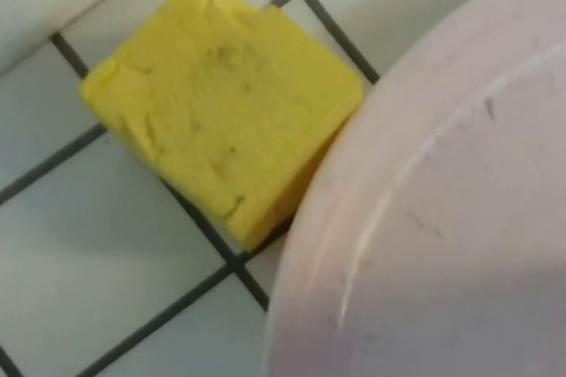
Operator: Edge to edge, how wide is the yellow block (centimeters)?
Robot: 4.3 cm
